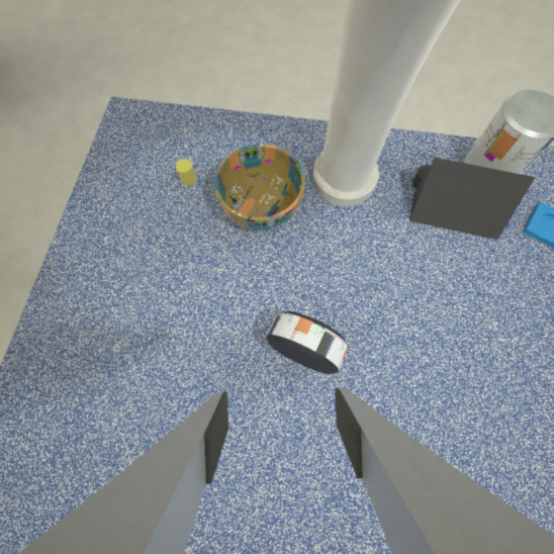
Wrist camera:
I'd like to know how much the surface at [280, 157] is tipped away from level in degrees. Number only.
84
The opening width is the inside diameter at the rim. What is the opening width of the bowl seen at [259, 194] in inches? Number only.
4
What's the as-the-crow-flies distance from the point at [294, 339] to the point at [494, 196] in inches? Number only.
12
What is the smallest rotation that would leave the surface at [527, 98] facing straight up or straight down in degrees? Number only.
0
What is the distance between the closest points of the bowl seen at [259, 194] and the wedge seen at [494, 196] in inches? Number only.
6
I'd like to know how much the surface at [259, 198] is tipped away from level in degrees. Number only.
0
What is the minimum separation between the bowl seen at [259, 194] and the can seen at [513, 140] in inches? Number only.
9
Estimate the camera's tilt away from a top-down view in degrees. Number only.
22
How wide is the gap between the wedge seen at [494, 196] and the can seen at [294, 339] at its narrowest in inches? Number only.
8
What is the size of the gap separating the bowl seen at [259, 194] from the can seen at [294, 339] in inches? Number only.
4
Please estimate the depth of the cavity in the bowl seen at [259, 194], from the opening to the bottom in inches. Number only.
2
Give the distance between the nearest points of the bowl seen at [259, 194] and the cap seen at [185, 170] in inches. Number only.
2
